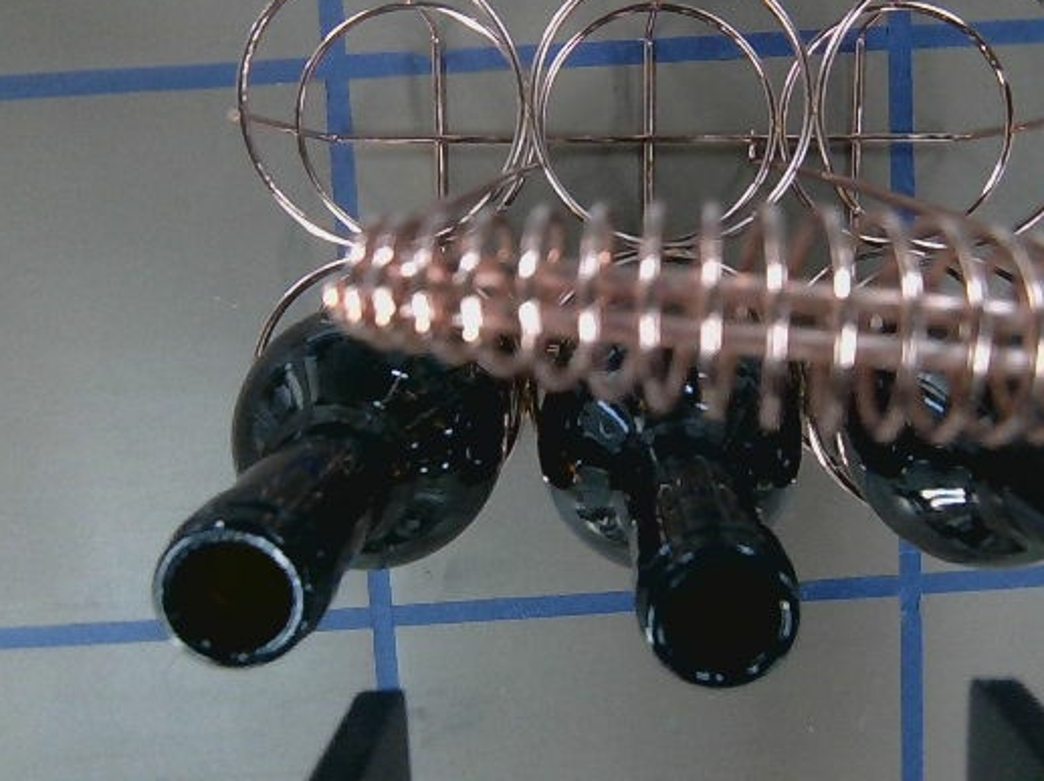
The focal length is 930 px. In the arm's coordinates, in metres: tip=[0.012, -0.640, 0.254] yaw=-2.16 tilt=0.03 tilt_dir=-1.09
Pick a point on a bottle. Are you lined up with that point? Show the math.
Bottle: pixel (287, 531)
Going straight down, the gripper lands at: (634, 455)
Offset right in the image ≈ -0.064 m
Offset up in the image ≈ 0.033 m (as if seen from straight overhead; perspective puts the point's pixel below the landing spot)
Image right, in the arm's axes = (cos(yaw), sin(yaw)) = (cos(-2.16), sin(-2.16)) = (-0.556, -0.831)
Image up, in the arm's axes = (-sin(yaw), cos(yaw)) = (0.831, -0.556)
Move = offset right * image right + offset up * image up = -0.064 * (-0.556, -0.831) + 0.033 * (0.831, -0.556) = (0.063, 0.035) m
Target = tip + move = (0.012, -0.640) + (0.063, 0.035) = (0.075, -0.605) m
Distance to move = sqrt(0.063^2 + 0.035^2) = 0.072 m
Lined up (within 0.02 m)? 0.072 >= 0.02, so no
